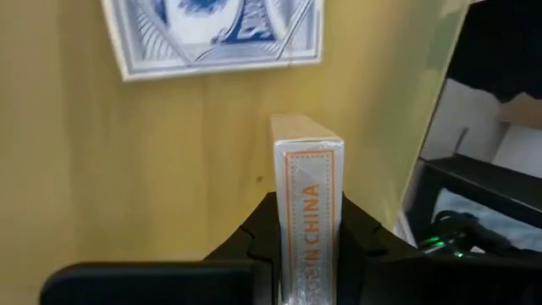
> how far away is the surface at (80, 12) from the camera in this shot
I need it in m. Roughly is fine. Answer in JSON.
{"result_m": 0.10}
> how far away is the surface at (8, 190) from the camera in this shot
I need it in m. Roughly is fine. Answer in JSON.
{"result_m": 0.10}
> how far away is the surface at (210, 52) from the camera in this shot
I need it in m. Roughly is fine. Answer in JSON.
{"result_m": 0.11}
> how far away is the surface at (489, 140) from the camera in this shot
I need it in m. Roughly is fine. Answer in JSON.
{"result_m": 2.20}
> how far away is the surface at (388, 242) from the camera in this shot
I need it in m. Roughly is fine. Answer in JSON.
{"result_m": 0.07}
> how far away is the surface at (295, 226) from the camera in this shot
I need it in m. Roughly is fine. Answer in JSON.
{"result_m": 0.07}
